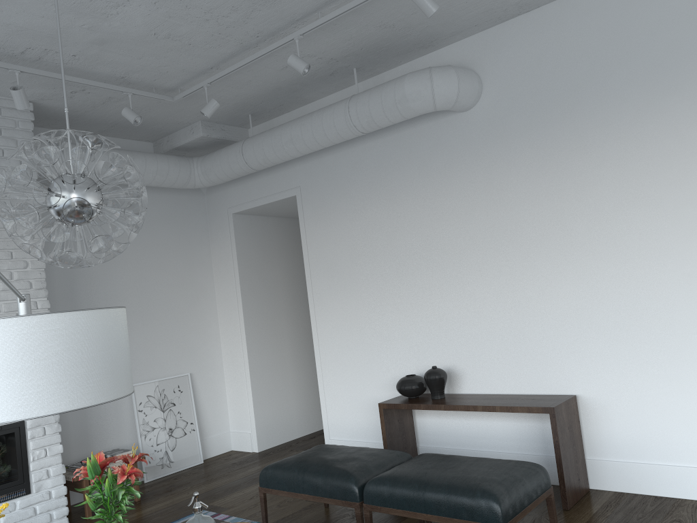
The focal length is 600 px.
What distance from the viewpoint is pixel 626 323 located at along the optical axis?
3.79 meters

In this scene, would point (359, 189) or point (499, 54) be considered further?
point (359, 189)

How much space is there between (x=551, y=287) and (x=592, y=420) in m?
0.90

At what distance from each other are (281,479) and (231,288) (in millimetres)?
2909

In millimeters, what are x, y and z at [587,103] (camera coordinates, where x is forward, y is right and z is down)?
(3903, 1547, -1019)

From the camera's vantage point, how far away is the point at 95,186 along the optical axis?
7.90 ft

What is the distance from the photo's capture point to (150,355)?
576 centimetres

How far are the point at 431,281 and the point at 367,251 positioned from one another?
2.21 feet

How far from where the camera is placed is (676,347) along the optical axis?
3613mm

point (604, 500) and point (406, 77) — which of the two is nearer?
point (604, 500)

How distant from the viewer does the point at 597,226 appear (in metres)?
3.89

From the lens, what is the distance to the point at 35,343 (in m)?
1.19

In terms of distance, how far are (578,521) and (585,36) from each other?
118 inches

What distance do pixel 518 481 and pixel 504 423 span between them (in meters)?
1.41

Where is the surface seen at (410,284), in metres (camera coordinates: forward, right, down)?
(4.83, 0.50, 0.18)

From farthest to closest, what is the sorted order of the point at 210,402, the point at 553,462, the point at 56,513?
the point at 210,402
the point at 56,513
the point at 553,462

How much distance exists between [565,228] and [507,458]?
1688mm

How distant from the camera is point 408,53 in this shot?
461cm

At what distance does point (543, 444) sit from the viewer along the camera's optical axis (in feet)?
13.7

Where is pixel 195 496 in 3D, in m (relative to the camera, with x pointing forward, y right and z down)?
(2.54, -0.65, 0.99)

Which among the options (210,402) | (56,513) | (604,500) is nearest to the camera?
(604,500)

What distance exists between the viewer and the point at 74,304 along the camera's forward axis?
527 centimetres

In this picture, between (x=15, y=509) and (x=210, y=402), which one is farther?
(x=210, y=402)
